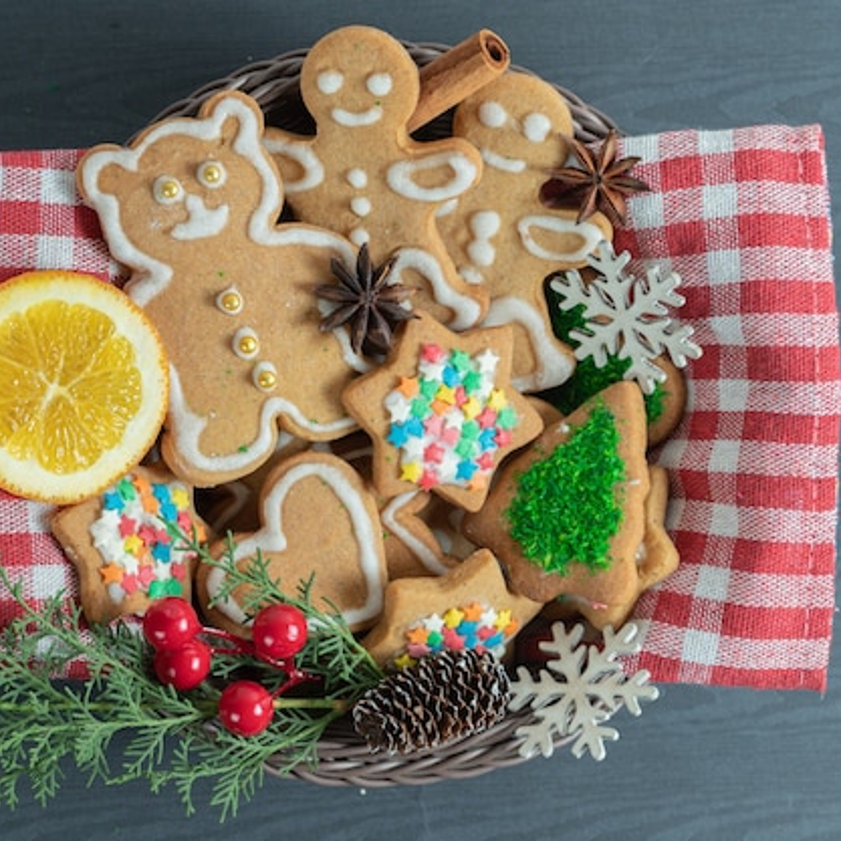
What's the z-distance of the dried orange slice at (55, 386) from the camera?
The dried orange slice at (55, 386) is at a depth of 22.6 inches.
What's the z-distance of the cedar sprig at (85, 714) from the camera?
The cedar sprig at (85, 714) is at a depth of 22.6 inches.
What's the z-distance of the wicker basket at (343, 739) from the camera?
The wicker basket at (343, 739) is at a depth of 24.2 inches.
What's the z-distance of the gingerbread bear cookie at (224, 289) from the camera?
The gingerbread bear cookie at (224, 289) is at a depth of 23.4 inches.
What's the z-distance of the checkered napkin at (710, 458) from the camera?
The checkered napkin at (710, 458) is at a depth of 24.1 inches.
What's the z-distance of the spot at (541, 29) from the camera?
The spot at (541, 29) is at a depth of 26.4 inches.
